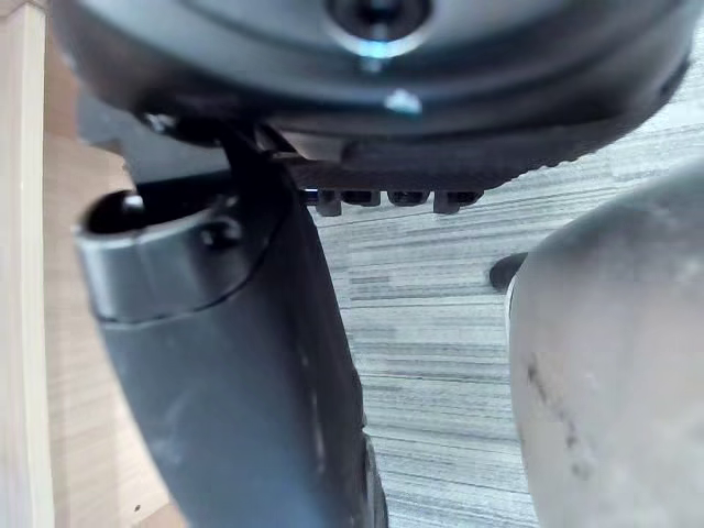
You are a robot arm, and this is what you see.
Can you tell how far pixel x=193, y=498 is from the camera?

0.061 metres

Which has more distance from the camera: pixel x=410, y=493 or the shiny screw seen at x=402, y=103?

Pixel x=410, y=493

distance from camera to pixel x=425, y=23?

0.039 metres

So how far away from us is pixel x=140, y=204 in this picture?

0.051 metres

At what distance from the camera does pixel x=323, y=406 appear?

0.066 metres

